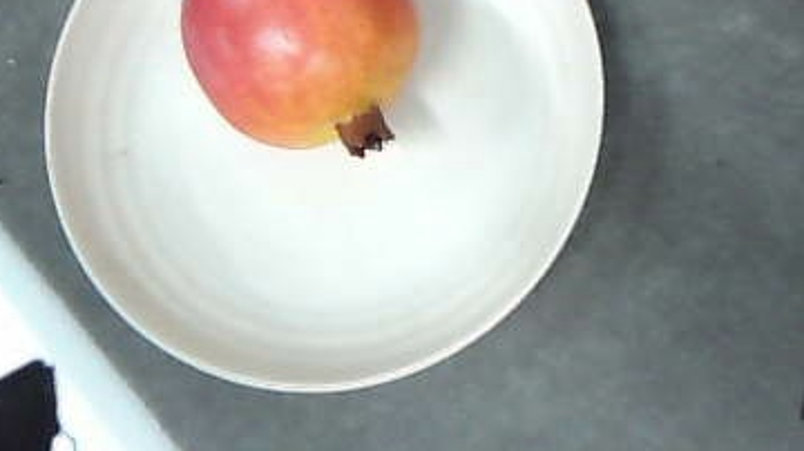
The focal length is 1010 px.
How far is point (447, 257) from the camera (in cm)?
35.7
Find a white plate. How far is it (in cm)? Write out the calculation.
Location: (320, 269)
Endpoints: (48, 111), (601, 111)
Size in pixels = 601 - 48 = 553 px
Actual size ~ 20.0 cm
Distance = focal length * actual size / size in pixels = 1010 * 20.0 / 553 = 36.5 cm
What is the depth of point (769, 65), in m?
0.359
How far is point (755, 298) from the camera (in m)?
0.344
